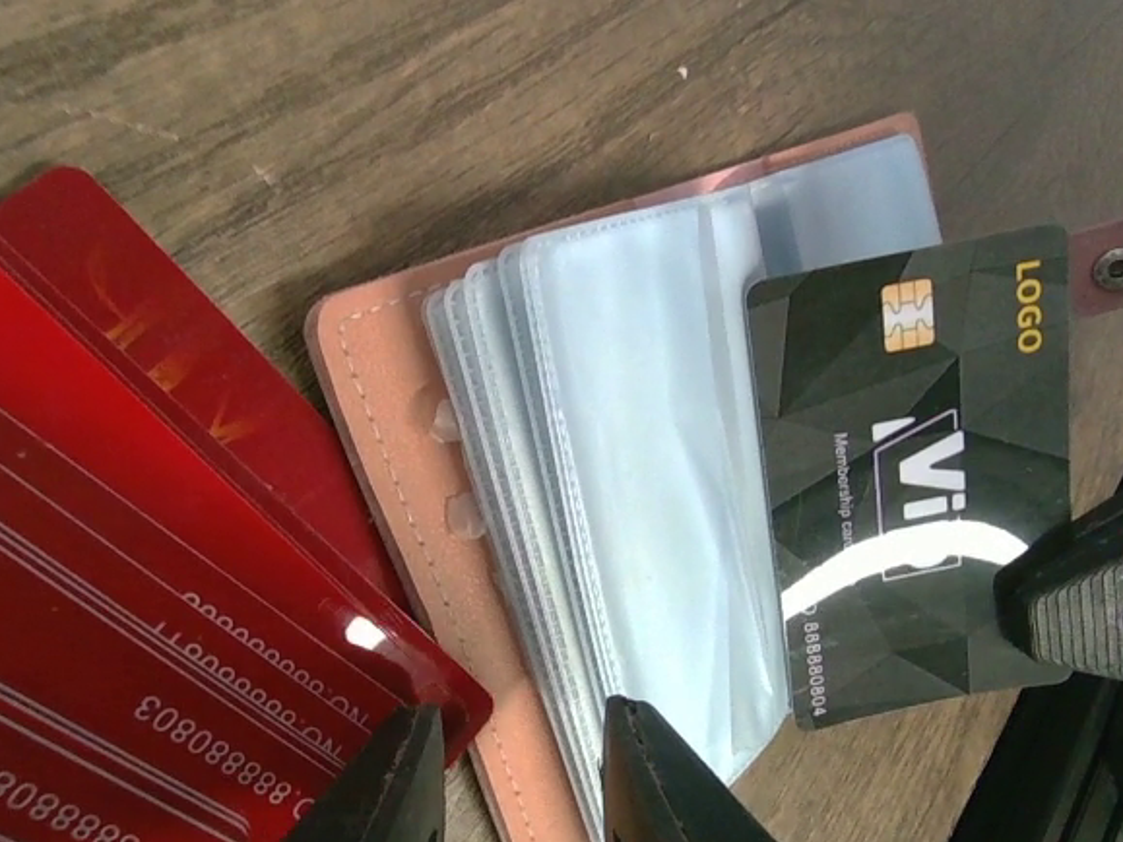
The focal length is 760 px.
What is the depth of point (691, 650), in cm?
11.7
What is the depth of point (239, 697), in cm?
8.2
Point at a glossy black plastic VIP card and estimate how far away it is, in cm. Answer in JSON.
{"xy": [910, 369], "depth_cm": 12.8}
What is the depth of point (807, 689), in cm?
14.2
